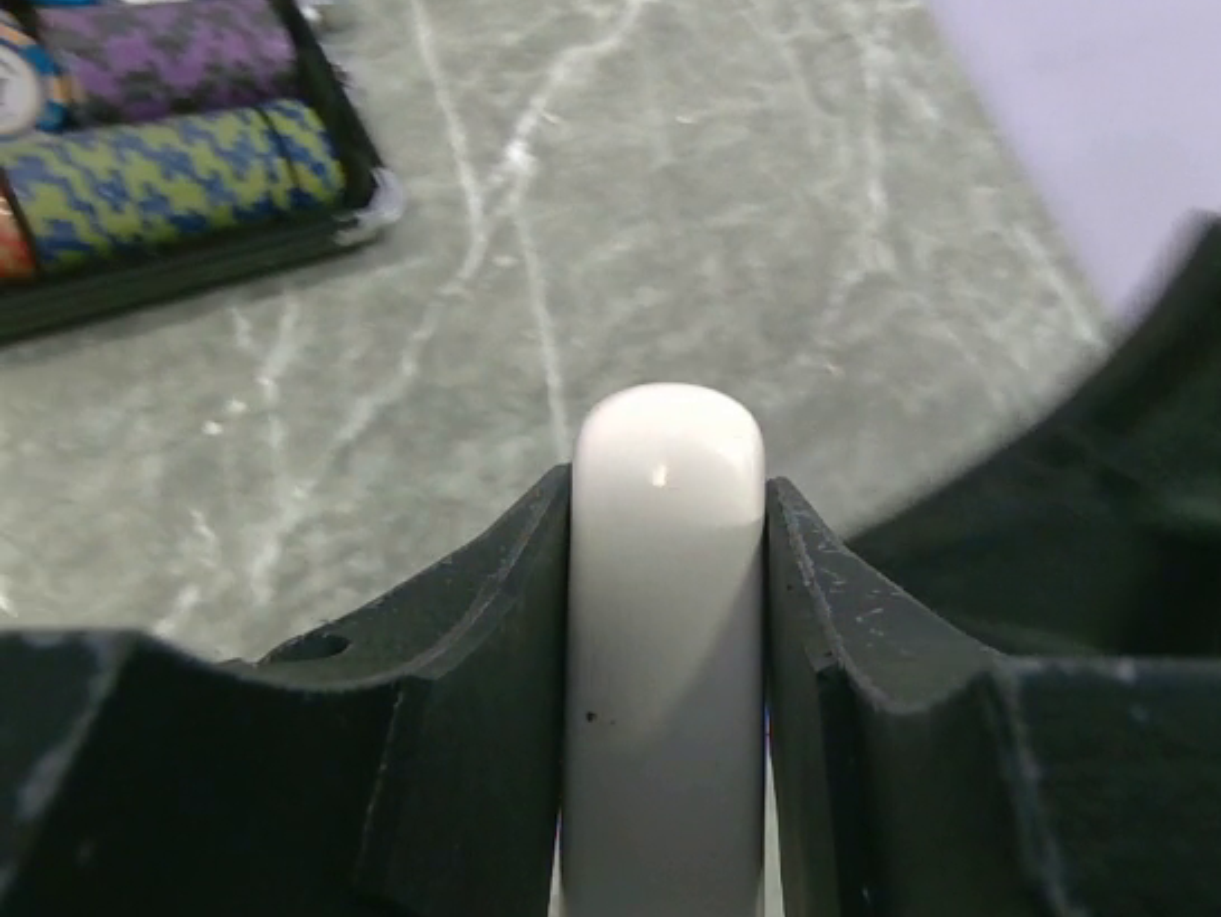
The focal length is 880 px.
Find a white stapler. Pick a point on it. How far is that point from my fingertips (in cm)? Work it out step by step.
Where the fingertips would meet: at (677, 494), depth ≈ 14.9 cm
White stapler: at (665, 609), depth ≈ 11.9 cm
Forward = object depth − fingertip depth = 11.9 − 14.9 = -3.0 cm
Right of the fingertips ≈ -0.1 cm
Down from the fingertips ≈ 1.2 cm
Distance = √(forward² + right² + down²) = √((-3.0)² + (-0.1)² + 1.2²) = 3.2 cm
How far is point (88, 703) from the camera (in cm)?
3.5
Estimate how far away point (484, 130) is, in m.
0.390
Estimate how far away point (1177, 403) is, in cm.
14.0
